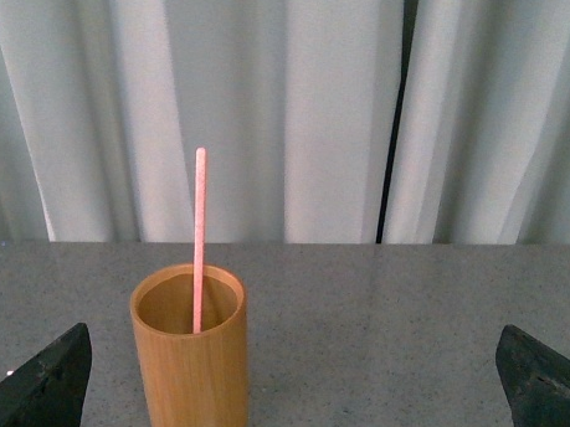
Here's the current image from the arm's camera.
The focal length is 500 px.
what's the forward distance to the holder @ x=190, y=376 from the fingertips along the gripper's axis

15.9 centimetres

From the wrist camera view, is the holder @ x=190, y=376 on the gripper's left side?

Yes

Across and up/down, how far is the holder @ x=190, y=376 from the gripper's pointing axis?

4.4 centimetres left; 18.2 centimetres down

